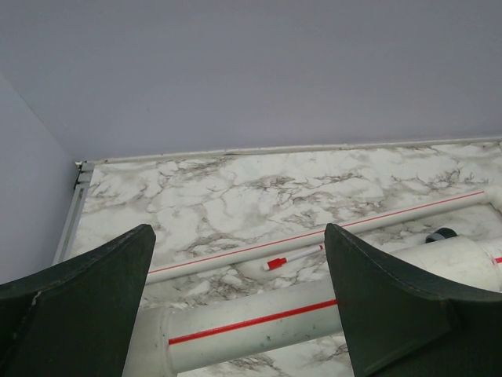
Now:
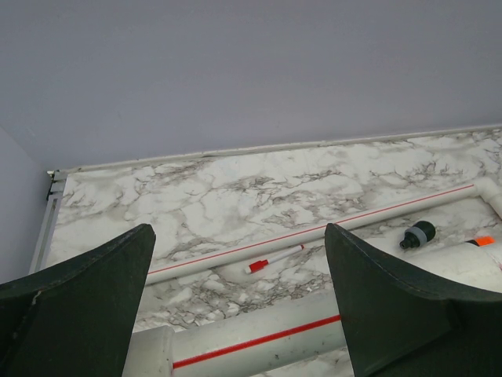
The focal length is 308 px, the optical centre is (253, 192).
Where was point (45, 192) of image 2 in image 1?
[72, 182]
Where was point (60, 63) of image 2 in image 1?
[96, 57]
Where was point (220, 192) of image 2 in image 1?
[241, 190]
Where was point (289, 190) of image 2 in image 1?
[309, 191]
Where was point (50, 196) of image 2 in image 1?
[77, 186]
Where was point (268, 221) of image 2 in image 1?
[288, 220]
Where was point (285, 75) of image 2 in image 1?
[311, 77]
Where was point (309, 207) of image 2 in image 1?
[329, 209]
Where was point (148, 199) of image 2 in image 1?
[171, 193]
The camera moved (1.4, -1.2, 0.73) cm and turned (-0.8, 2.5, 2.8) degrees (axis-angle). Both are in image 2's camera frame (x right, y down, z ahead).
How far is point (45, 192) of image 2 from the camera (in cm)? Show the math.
Same point in image 1: (72, 182)
Lens distortion: small
Corrected for the turn = (72, 182) rotated by (0.8, -2.5, -2.8) degrees = (53, 187)
Parallax in x = 53 - 45 = 8 px, too small to triangulate
Depth ≈ 65.6 cm
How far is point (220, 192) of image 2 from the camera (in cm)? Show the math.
Same point in image 1: (241, 190)
Lens distortion: small
Corrected for the turn = (241, 190) rotated by (0.8, -2.5, -2.8) degrees = (227, 187)
Parallax in x = 227 - 220 = 7 px, too small to triangulate
Depth ≈ 62.3 cm
